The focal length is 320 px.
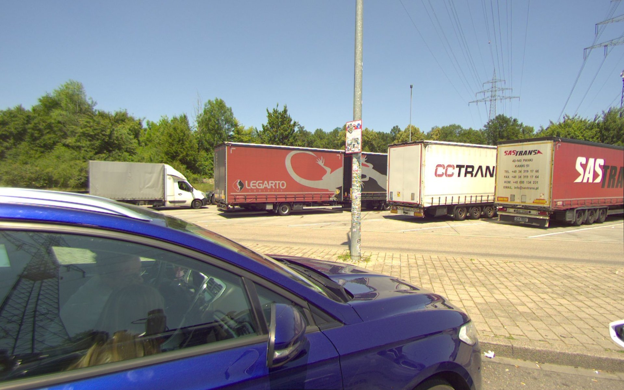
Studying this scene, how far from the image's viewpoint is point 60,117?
134 feet

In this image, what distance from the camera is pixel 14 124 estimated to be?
37.4 metres

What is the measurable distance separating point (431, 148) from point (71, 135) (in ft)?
132

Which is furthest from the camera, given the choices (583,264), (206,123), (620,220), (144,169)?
(206,123)

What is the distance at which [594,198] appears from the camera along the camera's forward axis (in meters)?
16.7

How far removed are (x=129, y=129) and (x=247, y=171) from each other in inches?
1383

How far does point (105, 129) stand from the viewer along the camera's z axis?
36.3 m

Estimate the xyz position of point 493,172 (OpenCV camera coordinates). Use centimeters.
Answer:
(896, -120, 1603)

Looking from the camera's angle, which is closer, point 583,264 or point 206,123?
point 583,264

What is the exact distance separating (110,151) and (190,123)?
11840mm

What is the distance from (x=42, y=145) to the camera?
1529 inches

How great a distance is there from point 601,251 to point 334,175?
14.0 m

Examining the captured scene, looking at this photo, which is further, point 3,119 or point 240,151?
point 3,119

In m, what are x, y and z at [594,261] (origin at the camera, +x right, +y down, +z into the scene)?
(6.27, 1.39, 7.17)

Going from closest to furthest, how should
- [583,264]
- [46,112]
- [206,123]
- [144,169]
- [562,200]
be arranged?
[583,264]
[562,200]
[144,169]
[206,123]
[46,112]

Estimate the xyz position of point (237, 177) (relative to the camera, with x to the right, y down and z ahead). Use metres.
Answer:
(-4.26, -1.04, 17.64)

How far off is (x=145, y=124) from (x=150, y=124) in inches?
151

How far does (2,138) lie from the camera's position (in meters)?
37.4

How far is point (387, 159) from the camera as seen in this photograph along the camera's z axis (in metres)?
17.7

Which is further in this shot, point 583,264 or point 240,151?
point 240,151

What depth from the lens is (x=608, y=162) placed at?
683 inches

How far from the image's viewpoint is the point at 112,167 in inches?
814

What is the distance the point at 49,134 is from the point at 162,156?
1603cm
